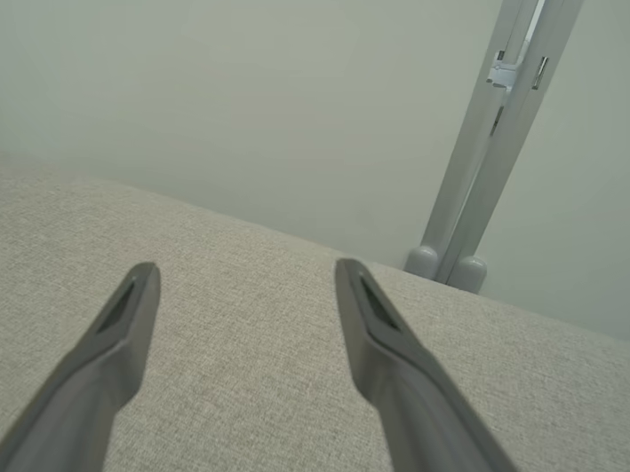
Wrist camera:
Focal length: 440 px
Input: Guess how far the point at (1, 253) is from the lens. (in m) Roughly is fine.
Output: Roughly 0.25 metres
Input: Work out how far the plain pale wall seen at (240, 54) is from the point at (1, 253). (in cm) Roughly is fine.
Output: Roughly 43 centimetres
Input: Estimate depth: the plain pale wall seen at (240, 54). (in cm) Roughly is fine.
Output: Roughly 58 centimetres
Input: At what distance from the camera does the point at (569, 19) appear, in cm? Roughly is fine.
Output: Roughly 49 centimetres
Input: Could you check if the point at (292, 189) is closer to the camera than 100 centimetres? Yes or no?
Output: Yes
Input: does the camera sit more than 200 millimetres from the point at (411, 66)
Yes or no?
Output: Yes
